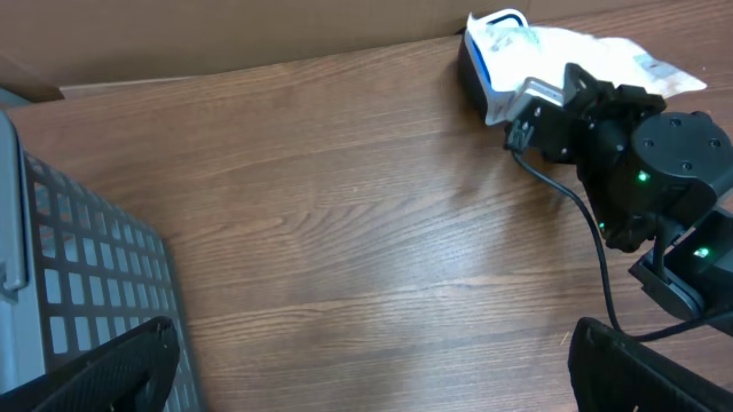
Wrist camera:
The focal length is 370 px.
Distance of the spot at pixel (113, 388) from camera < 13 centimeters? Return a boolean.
true

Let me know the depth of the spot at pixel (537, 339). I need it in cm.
Roughly 46.3 centimeters from the viewpoint.

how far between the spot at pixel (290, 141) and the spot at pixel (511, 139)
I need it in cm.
Roughly 32.1 centimeters.

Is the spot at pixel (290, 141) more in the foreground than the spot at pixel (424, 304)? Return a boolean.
false

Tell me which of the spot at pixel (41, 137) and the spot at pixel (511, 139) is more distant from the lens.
The spot at pixel (41, 137).

